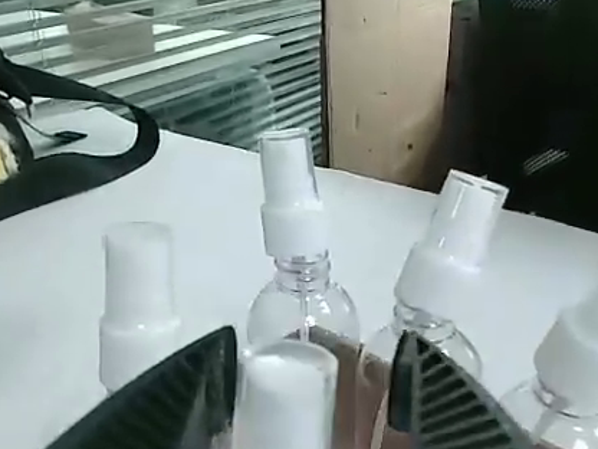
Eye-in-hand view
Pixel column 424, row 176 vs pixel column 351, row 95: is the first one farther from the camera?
Yes
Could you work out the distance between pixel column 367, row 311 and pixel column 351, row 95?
About 28.4 inches
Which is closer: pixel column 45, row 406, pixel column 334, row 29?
Pixel column 45, row 406
